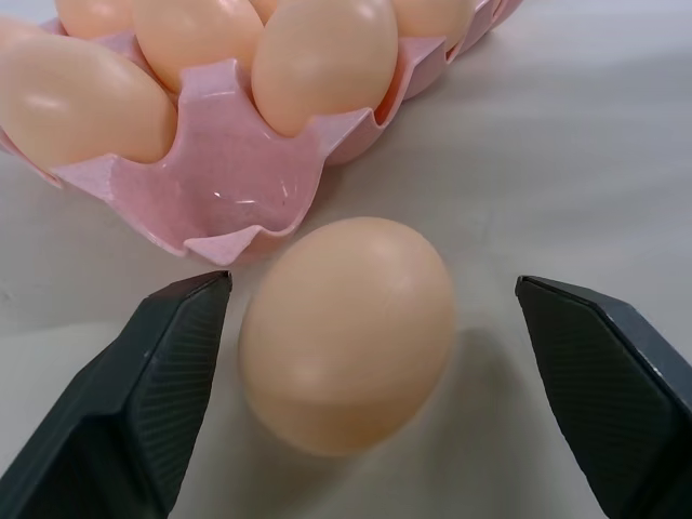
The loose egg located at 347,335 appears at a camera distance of 0.074 meters.
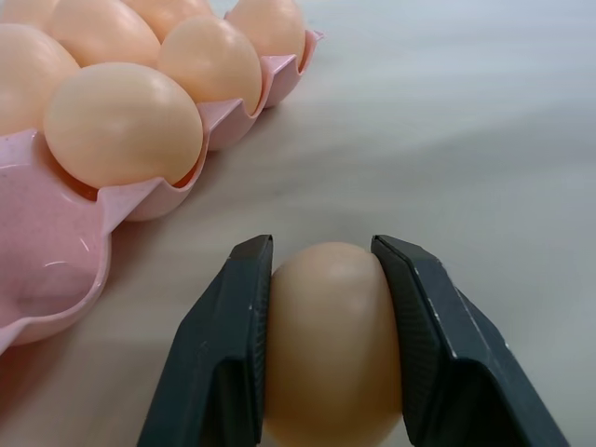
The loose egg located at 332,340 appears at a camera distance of 0.070 meters.
